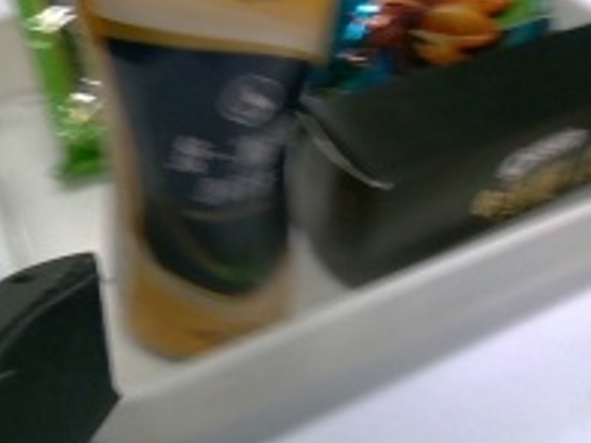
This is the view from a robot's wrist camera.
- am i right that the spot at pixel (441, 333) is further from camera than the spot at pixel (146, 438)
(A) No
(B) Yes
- B
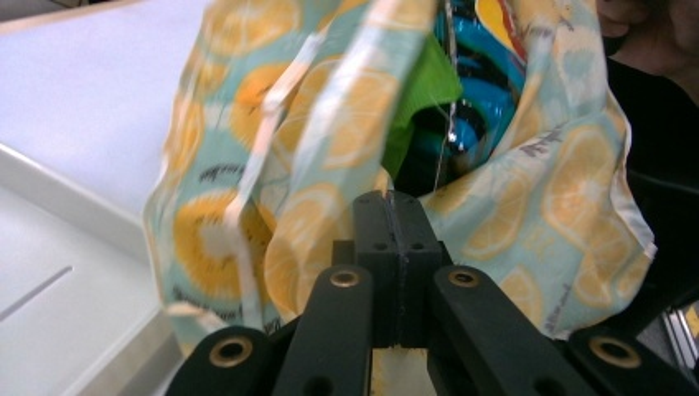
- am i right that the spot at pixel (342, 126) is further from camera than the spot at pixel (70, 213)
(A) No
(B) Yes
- A
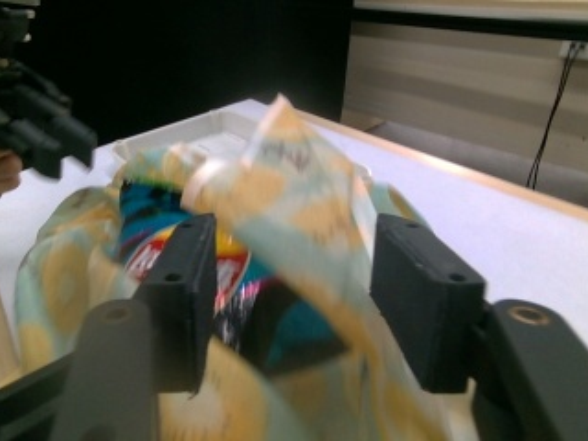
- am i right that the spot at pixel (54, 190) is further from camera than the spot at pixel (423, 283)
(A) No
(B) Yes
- B
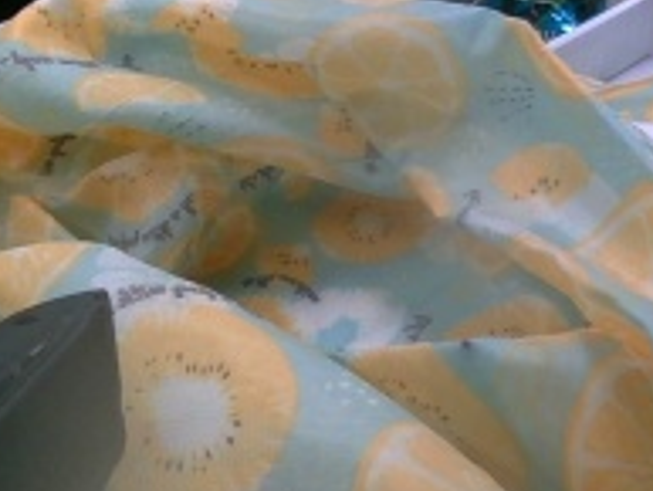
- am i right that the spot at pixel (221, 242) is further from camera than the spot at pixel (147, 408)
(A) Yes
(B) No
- A
